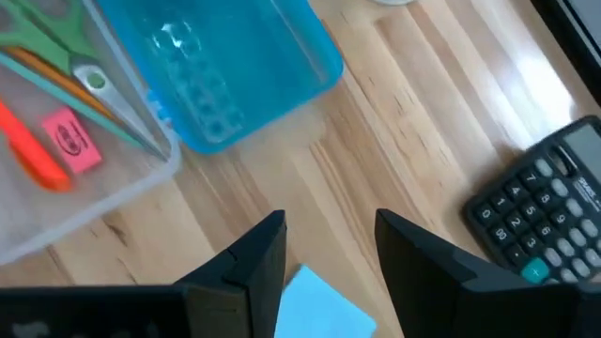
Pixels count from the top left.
[request] With a barrier placed midway between the red eraser and the blue lid, which side of it in the image, right or left, would the arm reach to grab the red eraser?
(A) right
(B) left
[reply] (B)
[request] Turn the image a quarter turn counterclockwise. Which of the red eraser or the blue lid would then be further right?
(A) the blue lid
(B) the red eraser
[reply] (B)
[request] If I drag the red eraser straight toward the blue lid, which way does it move in the image, right or left?
(A) left
(B) right
[reply] (B)
